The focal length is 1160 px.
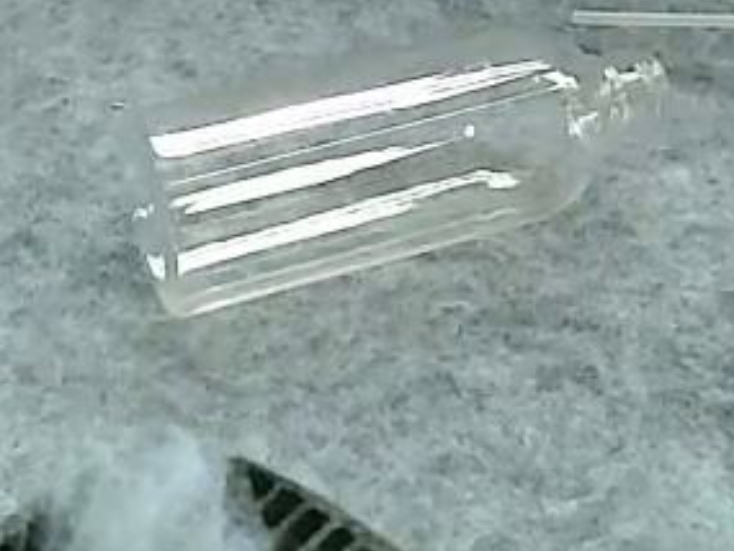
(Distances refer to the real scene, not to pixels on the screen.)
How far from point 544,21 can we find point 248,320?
4.45 inches

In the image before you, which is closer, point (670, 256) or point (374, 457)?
point (374, 457)

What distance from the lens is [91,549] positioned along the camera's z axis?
0.376 ft

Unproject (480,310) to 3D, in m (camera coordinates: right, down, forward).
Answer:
(0.023, 0.007, 0.249)

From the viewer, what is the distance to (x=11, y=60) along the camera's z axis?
0.877 ft

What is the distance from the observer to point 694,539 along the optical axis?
0.229m

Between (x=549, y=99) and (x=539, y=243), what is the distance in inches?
1.48

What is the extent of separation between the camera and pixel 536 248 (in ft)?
0.853

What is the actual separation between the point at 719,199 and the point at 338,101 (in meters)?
0.098

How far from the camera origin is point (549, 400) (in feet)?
0.789

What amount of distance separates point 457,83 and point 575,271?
54mm

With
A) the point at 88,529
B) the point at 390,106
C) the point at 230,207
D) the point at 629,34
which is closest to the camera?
the point at 88,529

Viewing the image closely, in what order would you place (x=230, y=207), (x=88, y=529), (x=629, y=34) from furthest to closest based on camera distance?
1. (x=629, y=34)
2. (x=230, y=207)
3. (x=88, y=529)

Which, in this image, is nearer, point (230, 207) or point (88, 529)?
point (88, 529)

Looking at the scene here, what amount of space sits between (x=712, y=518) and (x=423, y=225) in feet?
0.265

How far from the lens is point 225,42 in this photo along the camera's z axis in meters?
0.280

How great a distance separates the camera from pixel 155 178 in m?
0.216

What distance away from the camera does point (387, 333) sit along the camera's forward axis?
0.243m

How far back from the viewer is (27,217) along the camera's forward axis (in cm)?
24.5

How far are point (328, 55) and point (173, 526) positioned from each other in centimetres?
18.4

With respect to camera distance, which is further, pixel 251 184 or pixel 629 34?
pixel 629 34

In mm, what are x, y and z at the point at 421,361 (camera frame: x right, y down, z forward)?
(11, 18, 241)

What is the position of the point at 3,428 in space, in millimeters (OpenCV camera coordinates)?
(-70, 30, 218)
